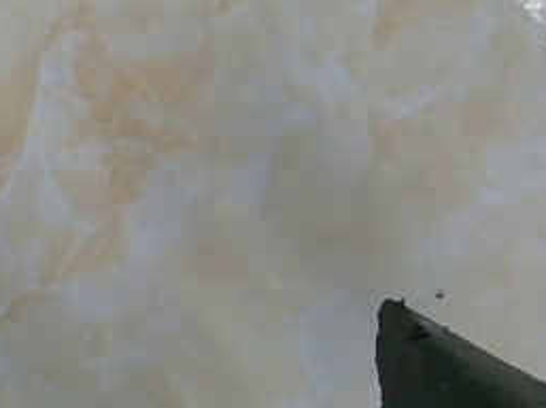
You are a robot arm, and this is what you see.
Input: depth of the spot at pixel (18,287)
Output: about 0.245 m
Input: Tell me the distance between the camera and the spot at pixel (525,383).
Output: about 0.110 m
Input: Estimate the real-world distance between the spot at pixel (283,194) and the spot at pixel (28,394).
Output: about 0.098 m
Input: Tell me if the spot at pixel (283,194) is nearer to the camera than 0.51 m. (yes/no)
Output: yes
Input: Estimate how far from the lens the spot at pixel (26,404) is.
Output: about 0.243 m
